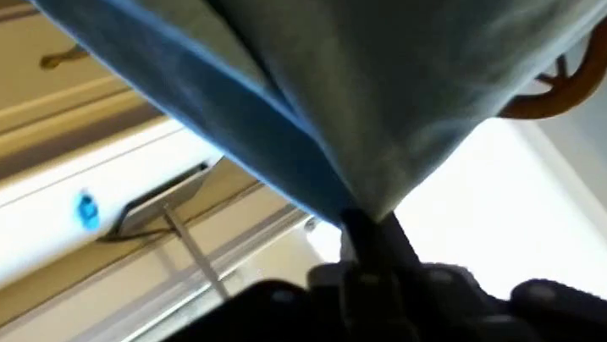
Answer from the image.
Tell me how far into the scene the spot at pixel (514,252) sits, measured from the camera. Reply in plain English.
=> From where the picture was taken, the spot at pixel (514,252) is about 146.0 cm away.
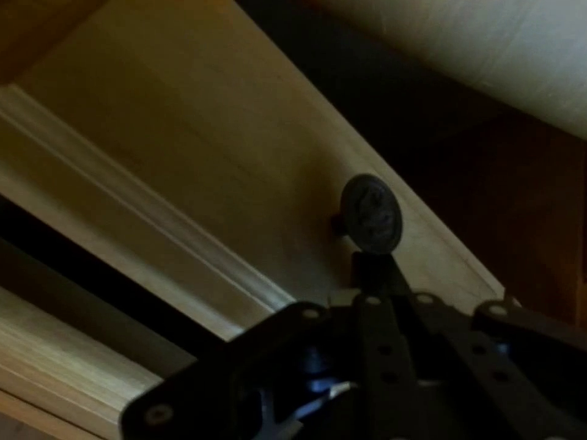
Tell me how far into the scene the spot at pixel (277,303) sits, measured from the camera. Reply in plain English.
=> From where the picture was taken, the spot at pixel (277,303) is about 16.3 cm away.
